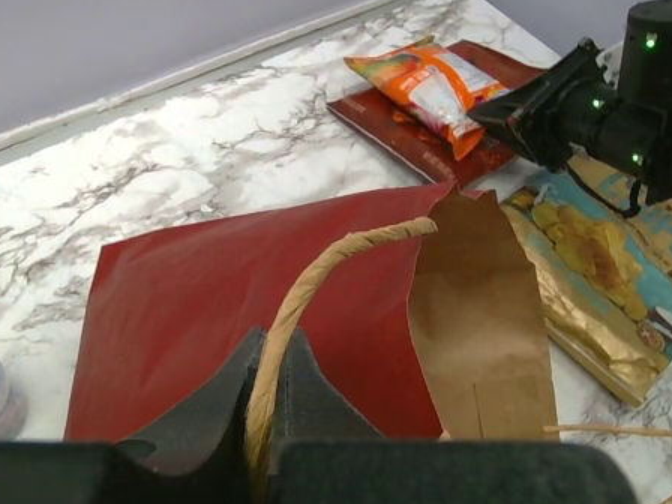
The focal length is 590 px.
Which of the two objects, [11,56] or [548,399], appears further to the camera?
[11,56]

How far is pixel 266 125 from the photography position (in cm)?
61.4

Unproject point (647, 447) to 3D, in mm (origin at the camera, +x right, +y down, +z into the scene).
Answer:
(252, 159, 484)

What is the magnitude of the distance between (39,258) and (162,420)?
0.457 metres

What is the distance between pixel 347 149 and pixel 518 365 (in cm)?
30.7

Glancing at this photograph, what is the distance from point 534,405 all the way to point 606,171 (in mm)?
320

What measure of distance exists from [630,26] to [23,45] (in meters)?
0.489

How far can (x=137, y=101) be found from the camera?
60.5cm

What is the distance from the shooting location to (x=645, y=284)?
0.535 m

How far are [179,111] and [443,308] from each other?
1.193 feet

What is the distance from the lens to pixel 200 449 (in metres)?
0.072

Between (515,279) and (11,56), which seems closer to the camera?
(515,279)

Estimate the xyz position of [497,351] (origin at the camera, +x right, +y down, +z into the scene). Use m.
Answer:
(0.105, 0.065, 0.389)

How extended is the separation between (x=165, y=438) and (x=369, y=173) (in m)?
0.536

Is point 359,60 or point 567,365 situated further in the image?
point 359,60

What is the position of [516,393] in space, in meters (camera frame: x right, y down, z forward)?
(0.118, 0.093, 0.388)

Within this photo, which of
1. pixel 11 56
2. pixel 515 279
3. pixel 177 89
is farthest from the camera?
pixel 177 89

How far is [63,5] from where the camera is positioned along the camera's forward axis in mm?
507

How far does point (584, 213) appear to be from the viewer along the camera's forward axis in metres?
0.558

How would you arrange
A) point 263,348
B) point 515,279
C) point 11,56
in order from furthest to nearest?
point 11,56 → point 515,279 → point 263,348

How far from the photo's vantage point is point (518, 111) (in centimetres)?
52.2

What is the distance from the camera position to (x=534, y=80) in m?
0.550

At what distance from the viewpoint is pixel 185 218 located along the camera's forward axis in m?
0.531
